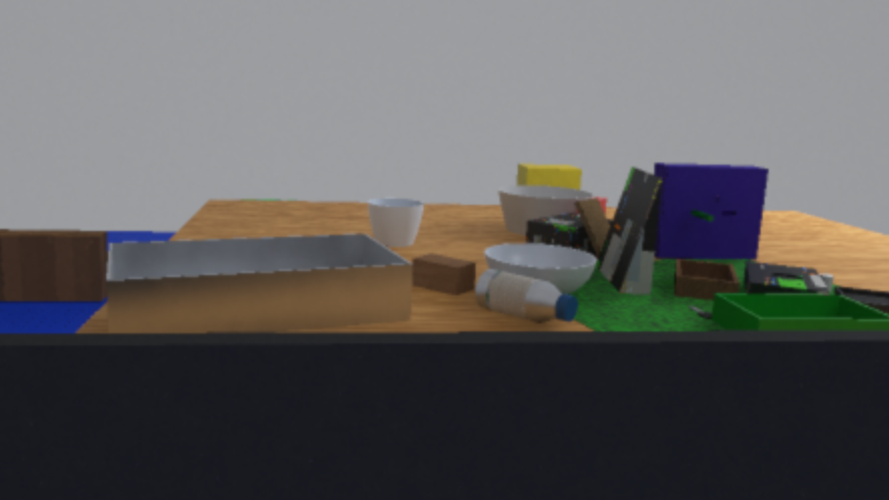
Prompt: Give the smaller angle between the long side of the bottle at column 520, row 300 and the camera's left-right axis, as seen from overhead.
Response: 38°

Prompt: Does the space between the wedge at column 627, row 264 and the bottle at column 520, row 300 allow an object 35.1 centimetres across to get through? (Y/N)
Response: N

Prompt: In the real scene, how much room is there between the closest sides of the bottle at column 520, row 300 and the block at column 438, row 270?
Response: 5.7 centimetres

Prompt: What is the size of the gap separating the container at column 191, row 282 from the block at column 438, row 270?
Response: 5.6 centimetres

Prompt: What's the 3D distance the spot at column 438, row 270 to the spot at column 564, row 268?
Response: 16.5 centimetres

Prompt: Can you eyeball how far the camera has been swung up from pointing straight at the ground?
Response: 78°

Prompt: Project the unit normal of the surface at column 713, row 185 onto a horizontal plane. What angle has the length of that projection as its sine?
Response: 89°

